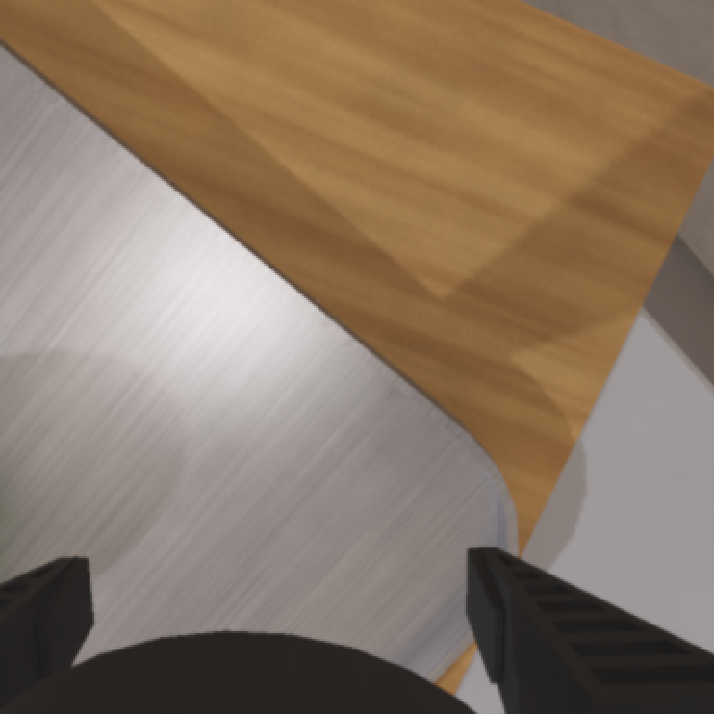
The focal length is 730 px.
**distance camera the spot at pixel (657, 47)
Give it in millimetres. Answer in JSON.**
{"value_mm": 692}

**Depth of the spot at pixel (624, 289) from the viewer (millimetres)? Answer in JSON.**
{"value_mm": 190}

**What's the depth to the spot at pixel (432, 636) (millimetres)? Answer in JSON.**
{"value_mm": 204}

**What depth would a depth sensor at the camera report for the spot at pixel (318, 628) (millimetres)? Answer in JSON.**
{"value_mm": 202}

**Say the depth of the spot at pixel (166, 399). Give it in millimetres. Answer in JSON.**
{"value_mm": 188}

**From the camera, how far is the spot at pixel (699, 160) (millimetres)? Answer in JSON.**
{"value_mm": 185}

